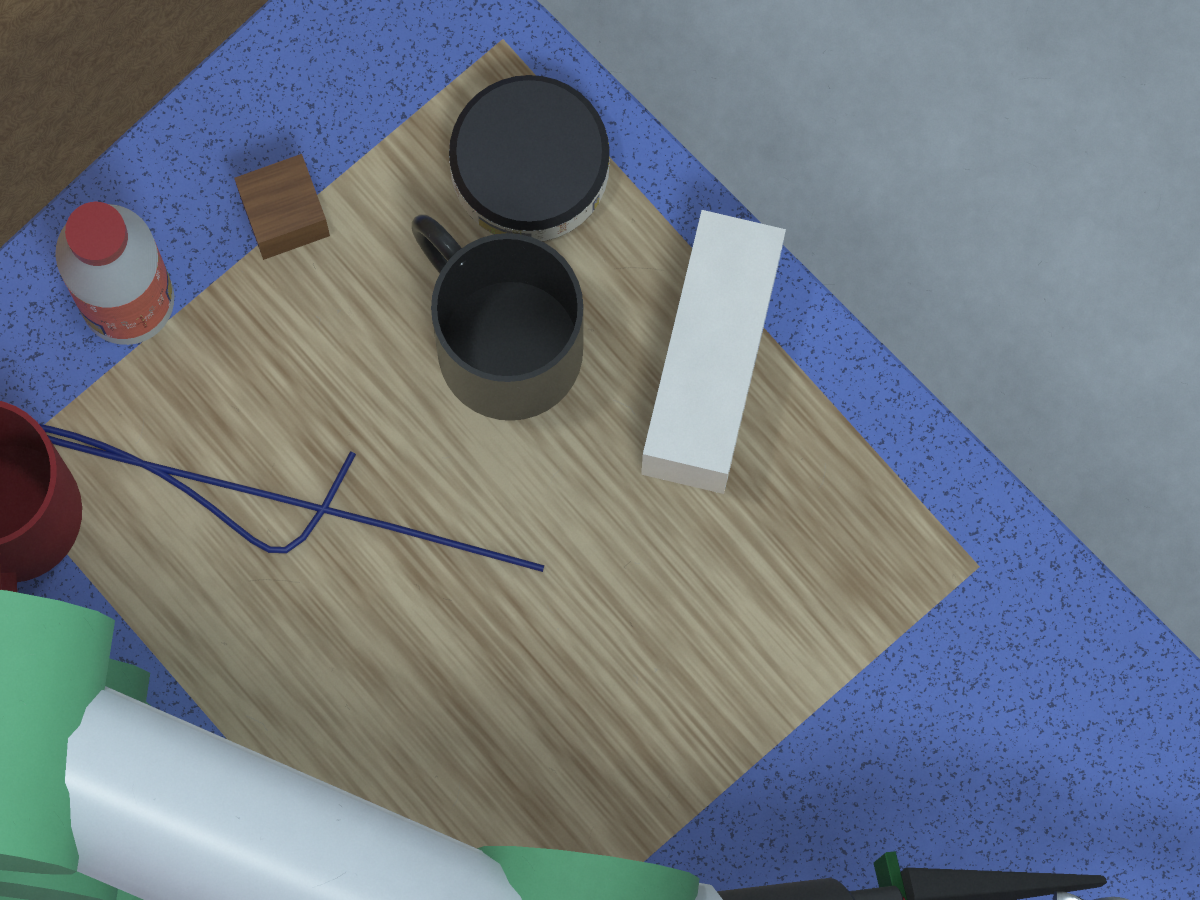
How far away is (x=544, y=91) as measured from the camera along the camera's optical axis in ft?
7.501

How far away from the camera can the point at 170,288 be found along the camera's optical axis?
227.8 centimetres

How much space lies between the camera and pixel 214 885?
1916 millimetres

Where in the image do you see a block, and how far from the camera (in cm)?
(712, 351), 223.6 cm

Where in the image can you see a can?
[529,157]

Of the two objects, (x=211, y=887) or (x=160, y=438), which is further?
(x=160, y=438)

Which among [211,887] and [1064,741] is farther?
[1064,741]

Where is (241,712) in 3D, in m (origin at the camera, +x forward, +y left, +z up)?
(2.259, 0.188, -0.137)

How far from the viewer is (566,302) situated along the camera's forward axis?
2.274 meters

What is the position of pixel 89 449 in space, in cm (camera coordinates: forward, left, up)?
(228.1, 27.0, 0.0)

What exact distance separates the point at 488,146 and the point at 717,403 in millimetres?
188

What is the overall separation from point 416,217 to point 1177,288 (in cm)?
87.5

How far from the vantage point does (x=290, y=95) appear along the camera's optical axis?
7.619 feet

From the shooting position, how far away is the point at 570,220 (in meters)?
2.279

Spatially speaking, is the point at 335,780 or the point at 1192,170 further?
the point at 1192,170

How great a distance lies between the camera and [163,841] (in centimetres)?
190.7

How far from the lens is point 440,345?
2200mm

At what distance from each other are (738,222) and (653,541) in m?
0.175

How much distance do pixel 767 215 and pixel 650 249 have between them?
0.669 metres
